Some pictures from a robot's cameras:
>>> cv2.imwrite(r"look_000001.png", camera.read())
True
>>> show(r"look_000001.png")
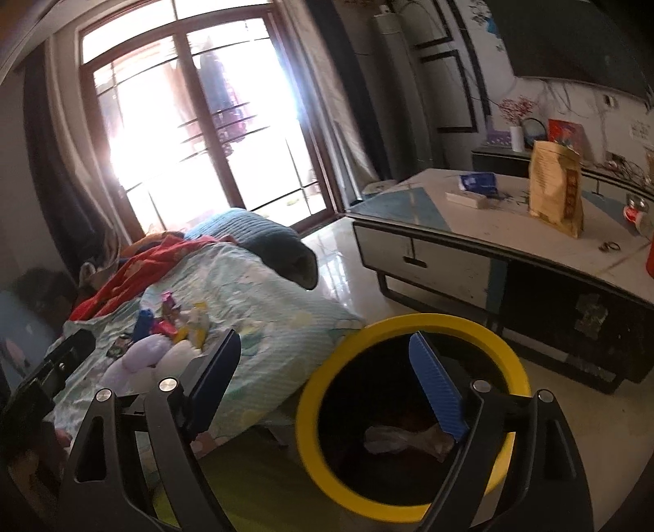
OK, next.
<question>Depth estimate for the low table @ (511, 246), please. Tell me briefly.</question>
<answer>20.6 inches.</answer>
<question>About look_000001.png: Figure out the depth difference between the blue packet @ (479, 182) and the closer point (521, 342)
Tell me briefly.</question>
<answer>The gap is 5.9 inches.</answer>
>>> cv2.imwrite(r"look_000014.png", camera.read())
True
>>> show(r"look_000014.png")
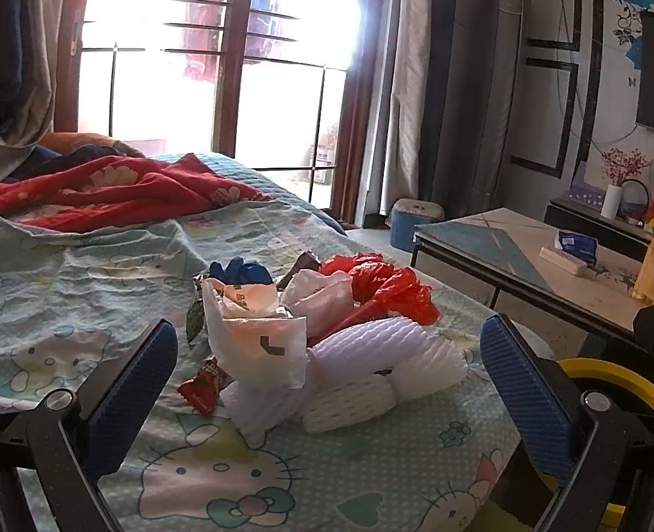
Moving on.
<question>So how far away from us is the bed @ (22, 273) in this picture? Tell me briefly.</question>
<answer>13.9 inches from the camera.</answer>
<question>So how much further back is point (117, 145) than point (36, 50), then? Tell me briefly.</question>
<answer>About 16.0 inches.</answer>
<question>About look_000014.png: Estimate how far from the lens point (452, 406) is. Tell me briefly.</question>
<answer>Looks like 11.2 inches.</answer>
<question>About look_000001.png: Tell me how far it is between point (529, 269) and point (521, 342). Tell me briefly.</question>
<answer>Best guess: 13.7 inches.</answer>
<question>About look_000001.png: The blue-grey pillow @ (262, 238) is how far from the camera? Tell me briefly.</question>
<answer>Approximately 37.7 inches.</answer>
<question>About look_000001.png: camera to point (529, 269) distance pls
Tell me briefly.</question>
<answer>It's 19.1 inches away.</answer>
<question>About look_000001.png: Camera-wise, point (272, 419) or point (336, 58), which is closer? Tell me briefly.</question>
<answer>Point (272, 419) is in front.</answer>
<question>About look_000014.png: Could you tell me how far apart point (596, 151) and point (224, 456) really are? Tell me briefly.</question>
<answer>Looks like 102.8 inches.</answer>
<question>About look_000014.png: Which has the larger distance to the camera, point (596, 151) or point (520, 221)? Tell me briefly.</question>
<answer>Point (596, 151) is further away.</answer>
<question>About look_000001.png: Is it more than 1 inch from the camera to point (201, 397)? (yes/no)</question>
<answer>Yes.</answer>
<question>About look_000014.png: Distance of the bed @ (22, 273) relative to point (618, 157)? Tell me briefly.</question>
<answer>approx 102.0 inches</answer>
